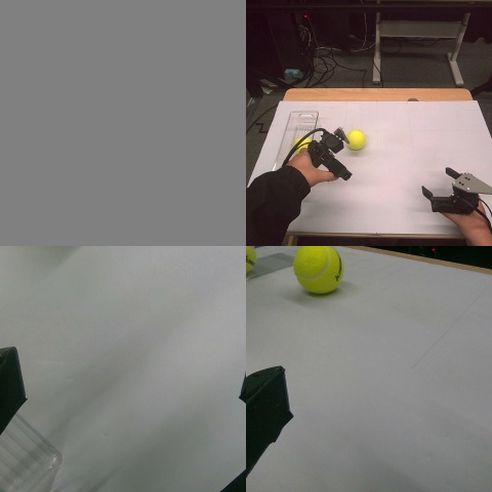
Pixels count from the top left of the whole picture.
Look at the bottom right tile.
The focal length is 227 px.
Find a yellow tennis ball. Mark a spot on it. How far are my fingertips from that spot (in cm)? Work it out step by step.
Where the fingertips would meet: at (396, 380), depth ≈ 11.2 cm
Yellow tennis ball: at (318, 268), depth ≈ 28.0 cm
Ahead = object depth - fingertip depth = 28.0 - 11.2 = 16.8 cm
Right of the fingertips ≈ -8.4 cm
Down from the fingertips ≈ -13.0 cm
Total distance = sqrt(ahead^2 + right^2 + down^2) = sqrt(16.8^2 + (-8.4)^2 + (-13.0)^2) = 22.8 cm
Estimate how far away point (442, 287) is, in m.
0.337
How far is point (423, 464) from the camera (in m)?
0.135
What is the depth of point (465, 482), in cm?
12.7
